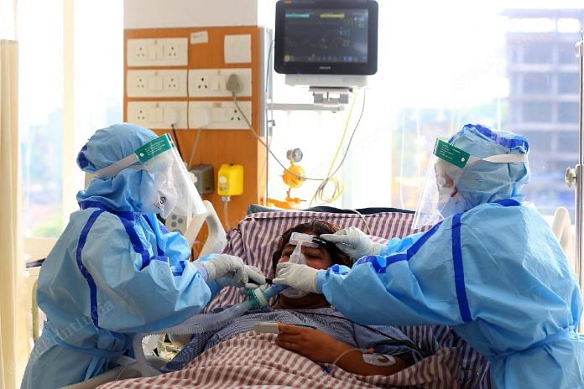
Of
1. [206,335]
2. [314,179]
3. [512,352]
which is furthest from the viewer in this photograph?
[314,179]

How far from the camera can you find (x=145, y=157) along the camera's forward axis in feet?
7.70

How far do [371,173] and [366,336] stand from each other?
1807 millimetres

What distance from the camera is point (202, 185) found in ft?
12.7

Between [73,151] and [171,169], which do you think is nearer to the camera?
[171,169]

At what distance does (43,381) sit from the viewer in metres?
2.41

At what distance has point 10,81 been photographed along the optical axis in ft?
11.2

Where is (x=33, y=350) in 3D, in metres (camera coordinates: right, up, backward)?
(-0.83, -0.50, -2.51)

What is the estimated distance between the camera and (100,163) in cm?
238

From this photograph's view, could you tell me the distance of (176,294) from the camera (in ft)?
7.33

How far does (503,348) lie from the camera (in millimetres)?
2148

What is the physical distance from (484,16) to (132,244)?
8.10 ft

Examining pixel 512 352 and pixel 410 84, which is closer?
pixel 512 352

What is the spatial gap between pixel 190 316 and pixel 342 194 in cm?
200

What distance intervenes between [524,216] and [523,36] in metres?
2.08

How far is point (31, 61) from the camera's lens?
4781 millimetres

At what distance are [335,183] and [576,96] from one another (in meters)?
1.29

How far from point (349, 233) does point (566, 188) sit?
1.83 metres

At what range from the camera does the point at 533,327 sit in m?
2.08

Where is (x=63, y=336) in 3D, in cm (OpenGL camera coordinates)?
(-69, -43, -238)

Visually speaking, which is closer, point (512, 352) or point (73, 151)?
point (512, 352)

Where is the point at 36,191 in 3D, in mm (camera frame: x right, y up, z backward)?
(-1658, 19, -5094)

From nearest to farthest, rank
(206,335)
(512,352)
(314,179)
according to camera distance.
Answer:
(512,352) < (206,335) < (314,179)
